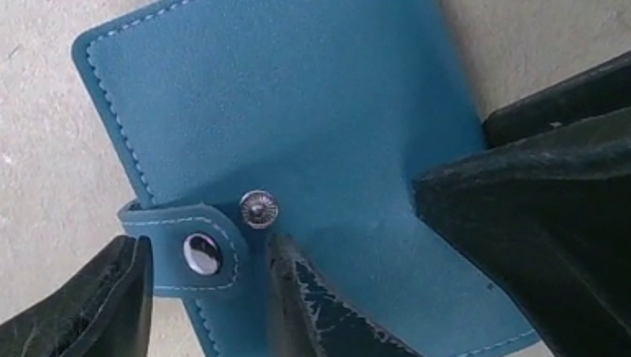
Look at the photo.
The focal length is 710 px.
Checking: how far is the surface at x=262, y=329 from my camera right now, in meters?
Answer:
0.169 meters
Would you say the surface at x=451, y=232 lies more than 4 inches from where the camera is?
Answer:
Yes
